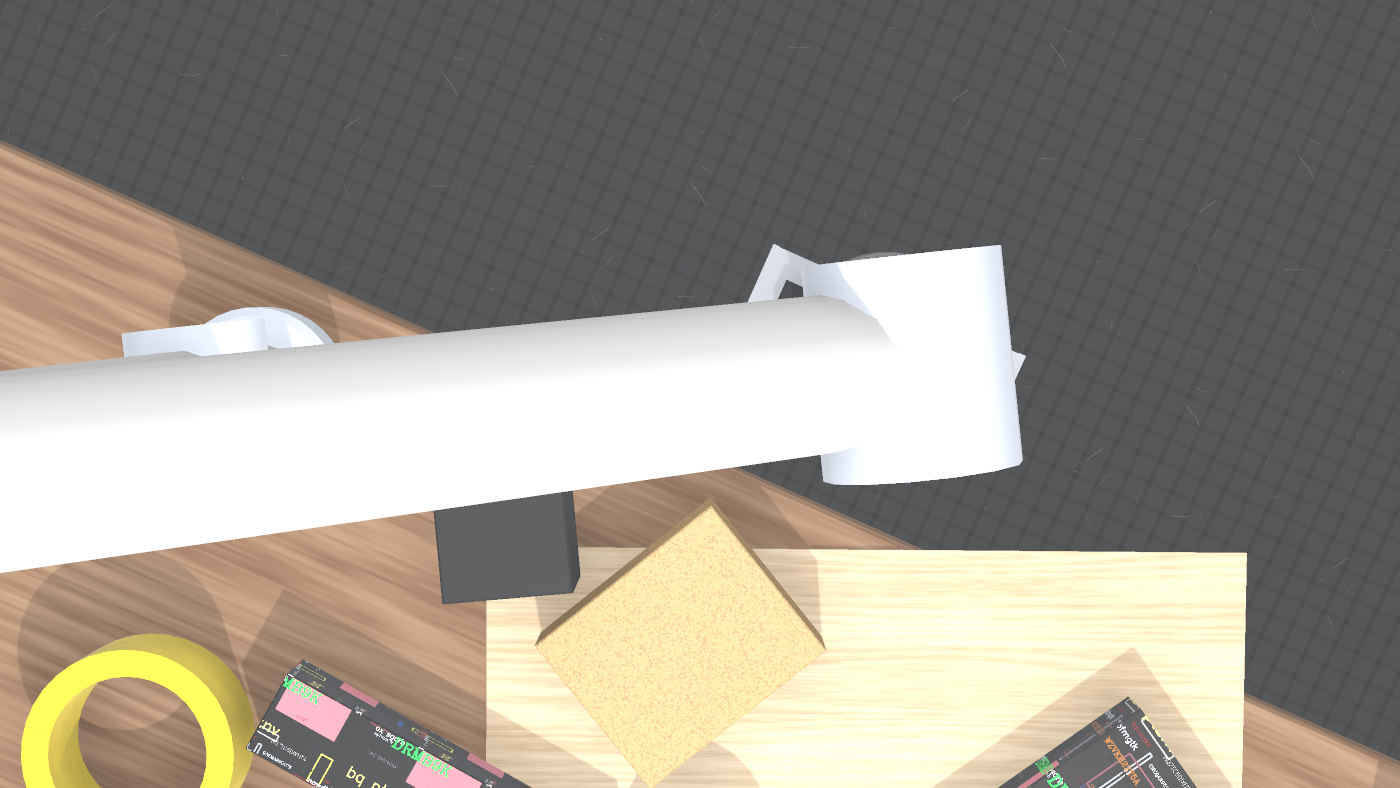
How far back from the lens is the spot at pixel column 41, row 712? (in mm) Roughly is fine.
About 1000 millimetres.
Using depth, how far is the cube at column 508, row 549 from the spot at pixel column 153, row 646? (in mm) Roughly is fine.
About 185 millimetres.
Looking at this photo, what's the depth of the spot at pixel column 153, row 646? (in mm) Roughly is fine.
About 1014 millimetres.
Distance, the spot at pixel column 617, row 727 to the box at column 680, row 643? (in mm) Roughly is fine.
About 51 millimetres.
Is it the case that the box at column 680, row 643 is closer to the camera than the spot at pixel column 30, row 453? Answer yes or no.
No.
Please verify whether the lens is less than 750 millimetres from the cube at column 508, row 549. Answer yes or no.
No.
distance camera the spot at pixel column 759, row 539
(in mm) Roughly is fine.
About 1044 millimetres.
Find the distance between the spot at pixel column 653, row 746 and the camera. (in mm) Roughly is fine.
About 1004 millimetres.
